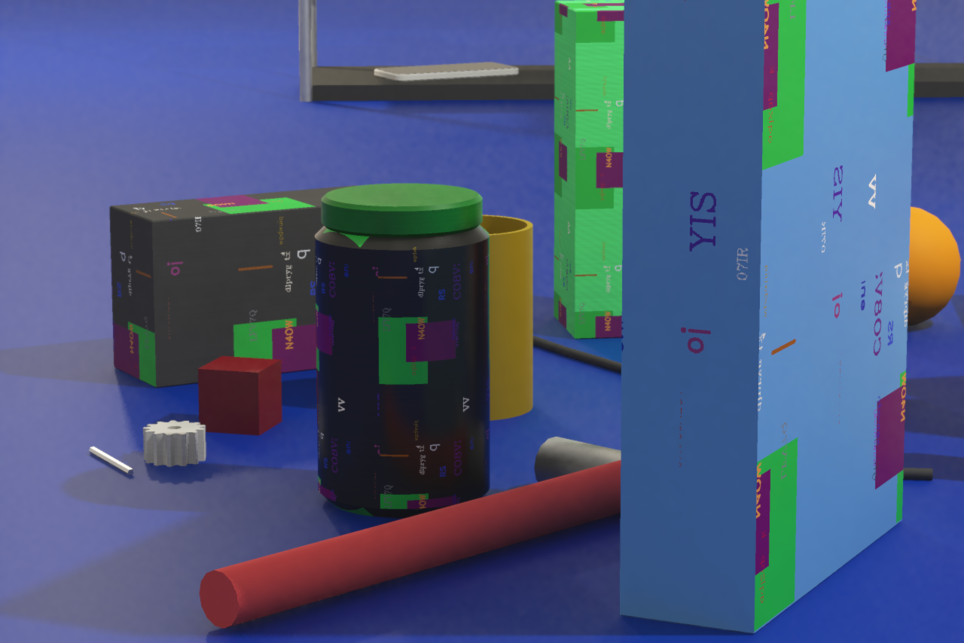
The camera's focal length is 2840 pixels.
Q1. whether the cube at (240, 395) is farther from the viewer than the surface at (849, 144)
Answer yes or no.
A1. yes

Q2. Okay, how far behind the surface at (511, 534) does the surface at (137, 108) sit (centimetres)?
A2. 166 centimetres

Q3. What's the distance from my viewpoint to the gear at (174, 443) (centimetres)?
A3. 147 centimetres

